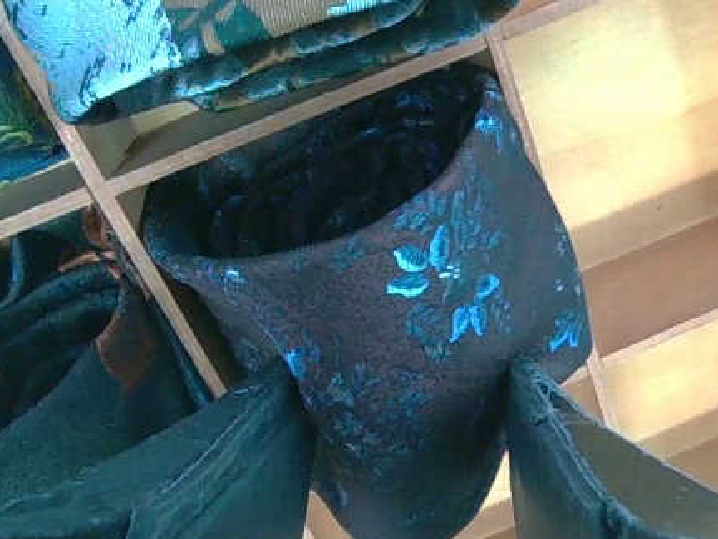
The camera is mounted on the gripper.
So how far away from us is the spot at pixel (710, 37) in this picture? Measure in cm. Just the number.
19.2
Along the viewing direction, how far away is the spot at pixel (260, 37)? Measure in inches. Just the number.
3.7
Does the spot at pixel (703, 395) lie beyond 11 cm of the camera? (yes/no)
yes
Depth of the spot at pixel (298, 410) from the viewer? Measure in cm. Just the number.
12.7
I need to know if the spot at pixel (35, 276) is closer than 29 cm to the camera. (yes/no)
yes
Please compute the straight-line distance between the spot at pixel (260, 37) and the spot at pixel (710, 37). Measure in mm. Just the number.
151
